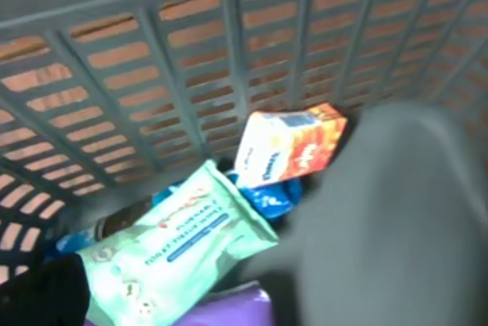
[request] Would the gripper be moving away from the mint-green wipes packet at pixel (175, 246) if it traveled left?
[reply] no
[request] How far should the small orange-and-white carton at pixel (287, 140) move left/right, up/down and forward/back, in the camera's frame, to reach where the mint-green wipes packet at pixel (175, 246) is? Give it in cm. Roughly is fine. Positive means left and down and forward.
[reply] (+7, +7, -2)
